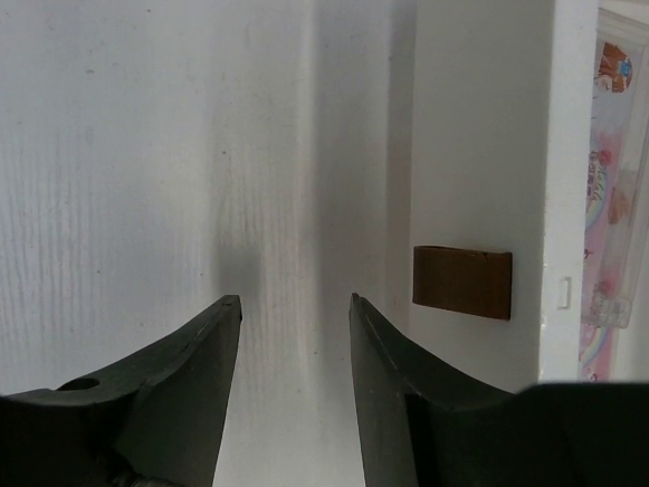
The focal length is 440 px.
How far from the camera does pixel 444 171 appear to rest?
0.16 metres

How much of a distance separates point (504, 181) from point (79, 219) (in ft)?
0.62

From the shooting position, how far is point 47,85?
200 mm

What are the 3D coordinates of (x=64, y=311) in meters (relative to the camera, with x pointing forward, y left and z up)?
(0.208, 0.128, -0.033)

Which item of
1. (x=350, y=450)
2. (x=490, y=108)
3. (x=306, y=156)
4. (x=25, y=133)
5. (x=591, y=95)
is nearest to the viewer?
(x=591, y=95)

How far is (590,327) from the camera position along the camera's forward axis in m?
0.19

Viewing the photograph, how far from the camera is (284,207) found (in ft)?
0.79

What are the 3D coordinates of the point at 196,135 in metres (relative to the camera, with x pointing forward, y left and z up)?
(0.223, 0.066, 0.055)

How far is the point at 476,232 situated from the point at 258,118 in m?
0.14

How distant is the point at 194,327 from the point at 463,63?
0.402ft

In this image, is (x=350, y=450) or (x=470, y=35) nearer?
(x=470, y=35)

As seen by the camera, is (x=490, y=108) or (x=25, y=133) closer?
(x=490, y=108)

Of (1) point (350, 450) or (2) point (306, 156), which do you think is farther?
(1) point (350, 450)

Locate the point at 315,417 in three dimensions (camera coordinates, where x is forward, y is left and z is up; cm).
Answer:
(25.6, 0.5, -10.3)

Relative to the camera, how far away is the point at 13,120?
0.20 m

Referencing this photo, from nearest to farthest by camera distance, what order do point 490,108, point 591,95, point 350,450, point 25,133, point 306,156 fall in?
point 591,95 < point 490,108 < point 25,133 < point 306,156 < point 350,450

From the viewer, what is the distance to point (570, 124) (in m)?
0.11

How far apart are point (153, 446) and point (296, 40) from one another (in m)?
0.22

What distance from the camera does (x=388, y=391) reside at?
0.08 meters

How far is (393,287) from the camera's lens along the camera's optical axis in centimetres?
26.6

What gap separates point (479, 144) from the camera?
0.14 meters

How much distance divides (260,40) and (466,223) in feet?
0.50

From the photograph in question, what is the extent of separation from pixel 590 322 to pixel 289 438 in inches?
6.64
